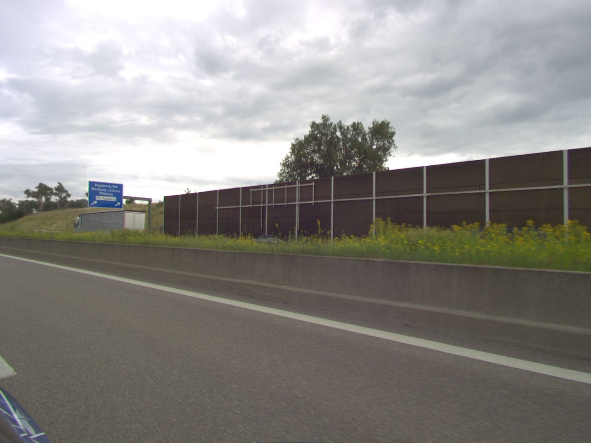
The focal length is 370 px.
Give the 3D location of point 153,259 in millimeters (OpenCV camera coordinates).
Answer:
(-4110, 1072, 10763)

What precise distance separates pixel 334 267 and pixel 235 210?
1725 inches

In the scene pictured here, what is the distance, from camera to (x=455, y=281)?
503 cm

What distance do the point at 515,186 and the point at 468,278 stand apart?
87.1 ft

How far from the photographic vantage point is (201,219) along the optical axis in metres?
54.5

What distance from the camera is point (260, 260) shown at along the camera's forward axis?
302 inches

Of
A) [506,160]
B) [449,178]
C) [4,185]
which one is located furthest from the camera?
[4,185]

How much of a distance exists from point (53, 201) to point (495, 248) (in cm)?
6546

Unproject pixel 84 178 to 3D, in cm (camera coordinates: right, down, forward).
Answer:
(-3442, -683, 6042)

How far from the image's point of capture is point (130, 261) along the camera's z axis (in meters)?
11.6

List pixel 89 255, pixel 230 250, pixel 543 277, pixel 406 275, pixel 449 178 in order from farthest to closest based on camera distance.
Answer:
pixel 449 178 → pixel 89 255 → pixel 230 250 → pixel 406 275 → pixel 543 277

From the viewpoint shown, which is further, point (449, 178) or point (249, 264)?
point (449, 178)

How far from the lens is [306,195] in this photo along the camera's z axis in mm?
40855

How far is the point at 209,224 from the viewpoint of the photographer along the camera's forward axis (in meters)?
52.9

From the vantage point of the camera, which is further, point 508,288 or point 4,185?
point 4,185

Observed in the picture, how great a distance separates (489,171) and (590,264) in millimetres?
26705

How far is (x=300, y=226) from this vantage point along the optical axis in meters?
41.4

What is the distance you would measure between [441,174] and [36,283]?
94.8 ft

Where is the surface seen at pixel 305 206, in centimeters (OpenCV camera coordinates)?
(110, -164, 4100)

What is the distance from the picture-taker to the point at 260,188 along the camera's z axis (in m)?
46.1

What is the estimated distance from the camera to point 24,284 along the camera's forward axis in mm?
9847

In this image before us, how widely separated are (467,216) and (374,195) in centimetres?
876

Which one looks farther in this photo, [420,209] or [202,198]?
[202,198]
